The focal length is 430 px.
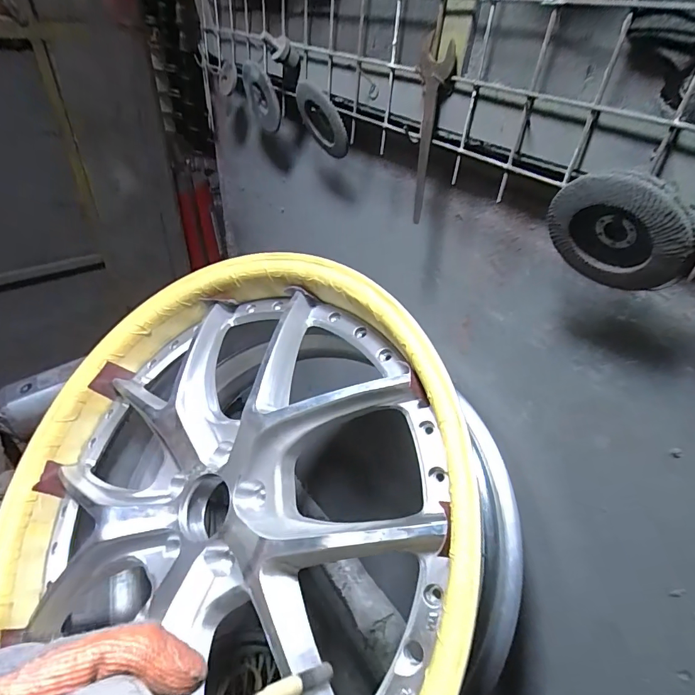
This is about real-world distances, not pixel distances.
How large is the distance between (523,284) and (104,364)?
0.50 meters

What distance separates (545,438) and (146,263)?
4.389 ft

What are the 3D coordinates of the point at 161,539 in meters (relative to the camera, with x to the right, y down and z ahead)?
(-0.180, 0.186, 0.413)

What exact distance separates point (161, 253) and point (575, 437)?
135.4cm

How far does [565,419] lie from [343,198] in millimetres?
437

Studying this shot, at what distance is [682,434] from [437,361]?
0.781 ft

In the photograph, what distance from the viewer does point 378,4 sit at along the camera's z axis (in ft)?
1.46

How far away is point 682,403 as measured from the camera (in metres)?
0.37

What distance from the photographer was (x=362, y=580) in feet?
1.65

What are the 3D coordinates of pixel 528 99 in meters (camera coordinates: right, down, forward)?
(0.145, -0.199, 0.342)

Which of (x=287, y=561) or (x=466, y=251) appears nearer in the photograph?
(x=287, y=561)

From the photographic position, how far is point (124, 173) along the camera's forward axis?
1.30m

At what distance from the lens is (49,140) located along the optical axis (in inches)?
43.75

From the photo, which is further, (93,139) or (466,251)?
(93,139)

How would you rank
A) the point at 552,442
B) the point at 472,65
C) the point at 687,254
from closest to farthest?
the point at 687,254 → the point at 472,65 → the point at 552,442

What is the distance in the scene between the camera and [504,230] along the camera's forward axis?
0.45 meters

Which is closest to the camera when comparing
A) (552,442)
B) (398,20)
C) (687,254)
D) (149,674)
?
(149,674)

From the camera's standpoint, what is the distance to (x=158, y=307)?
51.0 centimetres

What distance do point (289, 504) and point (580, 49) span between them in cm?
43.3

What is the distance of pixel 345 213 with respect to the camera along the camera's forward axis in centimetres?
68.1

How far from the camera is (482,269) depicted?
1.613ft

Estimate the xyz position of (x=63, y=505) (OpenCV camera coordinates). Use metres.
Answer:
(-0.332, 0.185, 0.498)

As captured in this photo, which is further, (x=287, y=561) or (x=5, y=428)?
(x=5, y=428)
